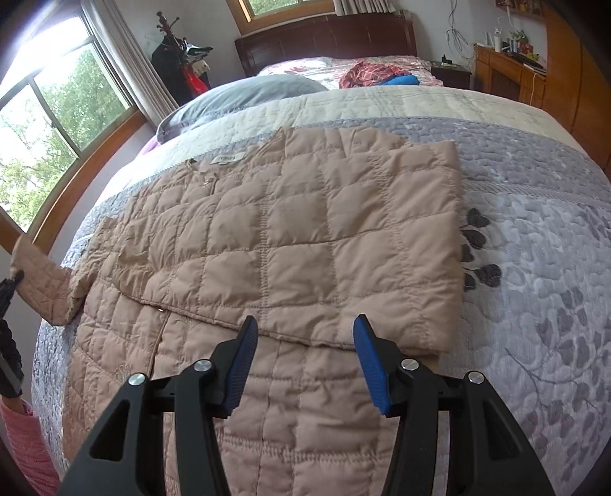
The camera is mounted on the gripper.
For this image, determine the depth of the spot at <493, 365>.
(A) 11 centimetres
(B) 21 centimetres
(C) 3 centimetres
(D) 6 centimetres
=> (A)
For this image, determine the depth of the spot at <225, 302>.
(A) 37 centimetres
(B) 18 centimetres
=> (B)
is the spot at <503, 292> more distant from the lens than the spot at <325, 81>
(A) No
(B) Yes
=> (A)
